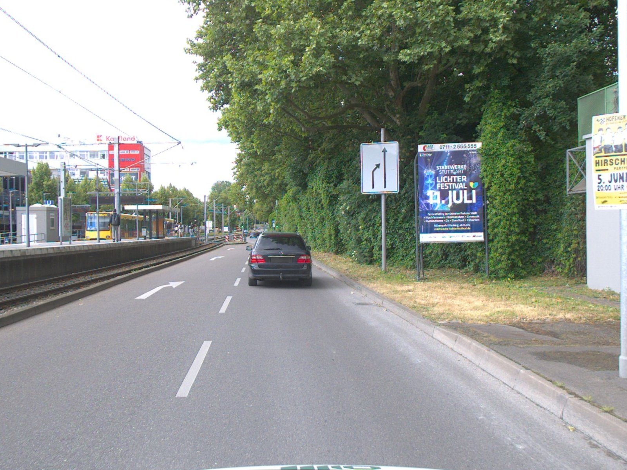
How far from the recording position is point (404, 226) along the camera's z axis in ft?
76.3

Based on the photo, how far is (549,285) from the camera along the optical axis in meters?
15.9

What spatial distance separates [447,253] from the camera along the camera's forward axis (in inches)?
875

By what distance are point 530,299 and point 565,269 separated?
5.56m

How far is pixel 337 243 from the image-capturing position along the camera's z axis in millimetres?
33335

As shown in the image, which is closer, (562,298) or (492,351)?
(492,351)

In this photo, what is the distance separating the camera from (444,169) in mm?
17912

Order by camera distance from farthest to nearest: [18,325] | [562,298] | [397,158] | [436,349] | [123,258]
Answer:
[123,258], [397,158], [562,298], [18,325], [436,349]

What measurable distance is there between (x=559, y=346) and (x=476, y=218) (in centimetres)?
1073

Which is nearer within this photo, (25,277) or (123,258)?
(25,277)

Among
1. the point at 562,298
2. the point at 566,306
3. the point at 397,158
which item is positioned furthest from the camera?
the point at 397,158

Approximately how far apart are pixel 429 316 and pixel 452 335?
1.62 meters

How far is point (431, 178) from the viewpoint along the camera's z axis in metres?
18.0

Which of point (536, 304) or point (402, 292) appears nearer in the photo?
point (536, 304)

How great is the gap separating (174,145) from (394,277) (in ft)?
91.2

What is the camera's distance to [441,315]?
10440mm

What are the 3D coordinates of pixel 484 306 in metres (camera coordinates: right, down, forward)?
(3.05, 1.21, 11.36)

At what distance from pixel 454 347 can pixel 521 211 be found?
10.5 m

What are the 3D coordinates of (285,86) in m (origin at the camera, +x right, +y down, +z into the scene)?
(-0.78, -3.91, 17.44)

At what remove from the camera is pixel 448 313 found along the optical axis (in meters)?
10.6

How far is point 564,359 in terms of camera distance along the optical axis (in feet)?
21.9

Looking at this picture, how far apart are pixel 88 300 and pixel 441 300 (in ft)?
24.6

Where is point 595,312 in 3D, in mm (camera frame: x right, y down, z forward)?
(4409, 1160, 10015)
